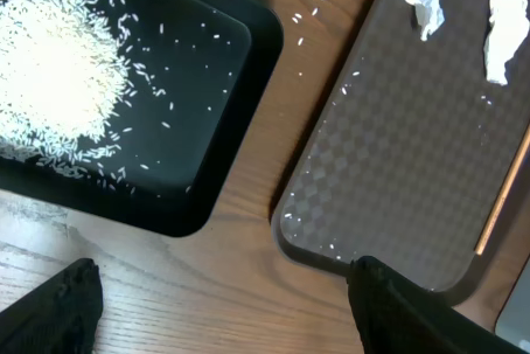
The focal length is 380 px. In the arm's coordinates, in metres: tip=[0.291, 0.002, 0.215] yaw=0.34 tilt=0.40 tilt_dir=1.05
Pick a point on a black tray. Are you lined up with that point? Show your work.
Black tray: pixel (215, 78)
Going straight down, the gripper lands at: (136, 132)
Error right in the image ≈ 0.065 m
Error up in the image ≈ 0.043 m
Image right, in the arm's axes = (cos(yaw), sin(yaw)) = (cos(0.34), sin(0.34)) = (0.943, 0.333)
Image up, in the arm's axes = (-sin(yaw), cos(yaw)) = (-0.333, 0.943)
Move = error right × image right + error up × image up = 0.065 × (0.943, 0.333) + 0.043 × (-0.333, 0.943) = (0.047, 0.062) m
New position = tip + move = (0.291, 0.002) + (0.047, 0.062) = (0.338, 0.064) m
Length of the move = √(0.047² + 0.062²) = 0.078 m
Lined up (within 0.02 m)? 0.078 ≥ 0.02, so no
